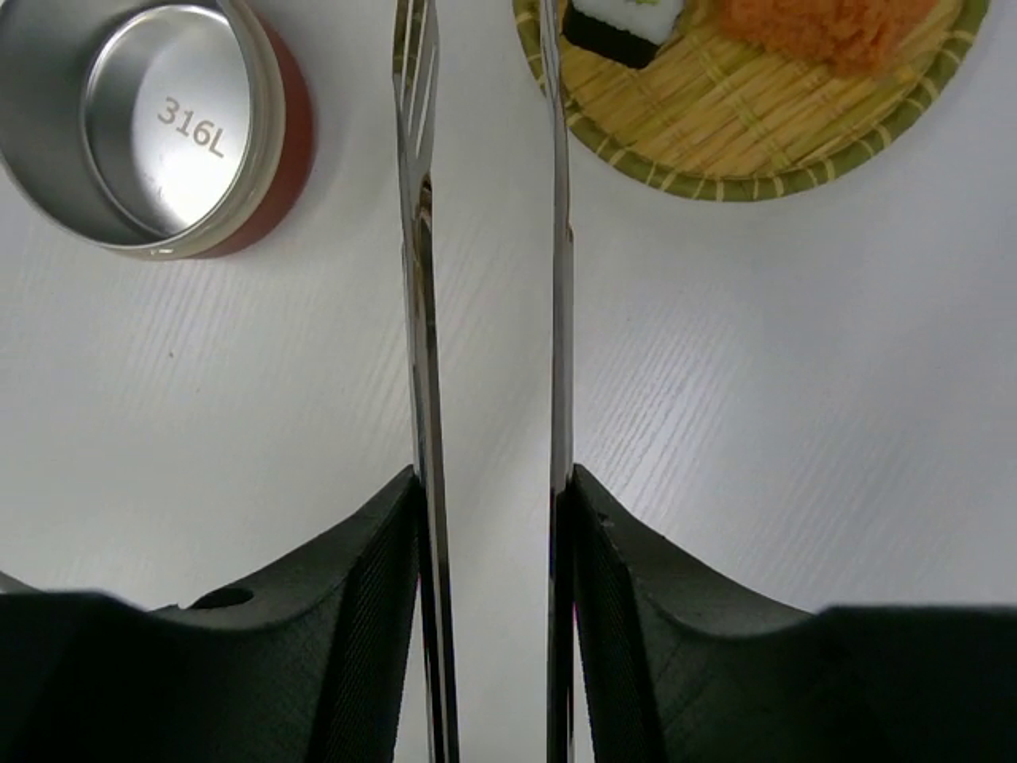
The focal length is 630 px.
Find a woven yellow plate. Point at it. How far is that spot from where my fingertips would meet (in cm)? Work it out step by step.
Where the fingertips would meet: at (492, 471), depth ≈ 14.9 cm
Woven yellow plate: at (725, 120), depth ≈ 24.9 cm
Ahead = object depth - fingertip depth = 24.9 - 14.9 = 10.0 cm
Right of the fingertips ≈ 9.1 cm
Down from the fingertips ≈ -12.7 cm
Total distance = sqrt(ahead^2 + right^2 + down^2) = sqrt(10.0^2 + 9.1^2 + (-12.7)^2) = 18.5 cm
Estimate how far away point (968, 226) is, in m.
0.256
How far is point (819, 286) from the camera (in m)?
0.267
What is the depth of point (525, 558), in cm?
30.3
